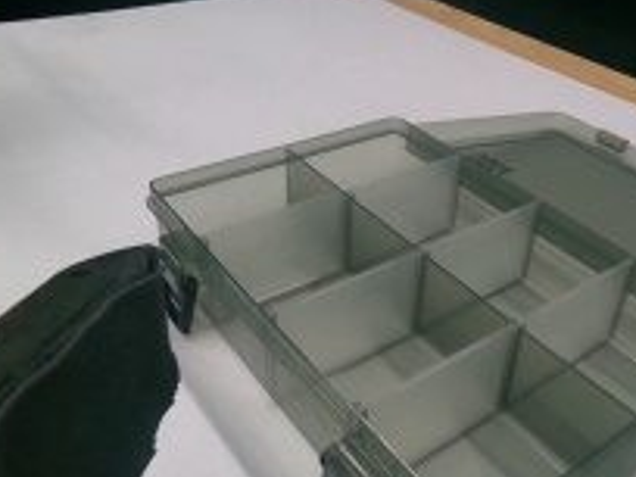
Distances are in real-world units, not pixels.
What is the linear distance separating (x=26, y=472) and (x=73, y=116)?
39.4 centimetres

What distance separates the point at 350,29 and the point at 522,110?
0.651 feet

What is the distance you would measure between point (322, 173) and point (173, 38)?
0.28 metres

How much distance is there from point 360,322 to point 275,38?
1.222 feet

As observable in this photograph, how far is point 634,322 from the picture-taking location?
249mm

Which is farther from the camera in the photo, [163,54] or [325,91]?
[163,54]

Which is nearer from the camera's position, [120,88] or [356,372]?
[356,372]

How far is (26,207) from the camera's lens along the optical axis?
34.6 centimetres

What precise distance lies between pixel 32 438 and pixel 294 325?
161 millimetres

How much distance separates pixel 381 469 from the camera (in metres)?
0.17

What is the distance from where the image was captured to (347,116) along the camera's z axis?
0.44 m

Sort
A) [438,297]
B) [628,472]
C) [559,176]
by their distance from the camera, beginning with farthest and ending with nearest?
[559,176], [438,297], [628,472]

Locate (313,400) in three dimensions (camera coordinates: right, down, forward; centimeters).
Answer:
(0.0, 4.8, 20.5)

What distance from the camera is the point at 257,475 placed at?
0.715ft

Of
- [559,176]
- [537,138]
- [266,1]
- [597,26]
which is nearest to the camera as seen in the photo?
[559,176]

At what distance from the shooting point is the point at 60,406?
0.07 m

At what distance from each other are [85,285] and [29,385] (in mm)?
19

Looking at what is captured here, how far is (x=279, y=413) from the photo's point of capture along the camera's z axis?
23.8 cm

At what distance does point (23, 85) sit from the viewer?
46.5cm

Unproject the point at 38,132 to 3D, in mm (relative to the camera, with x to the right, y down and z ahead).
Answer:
(-157, -61, 413)

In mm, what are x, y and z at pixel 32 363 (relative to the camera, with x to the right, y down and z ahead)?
(-26, 12, 67)

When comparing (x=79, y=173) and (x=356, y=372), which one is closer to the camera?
(x=356, y=372)

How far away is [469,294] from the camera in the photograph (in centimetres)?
22.9
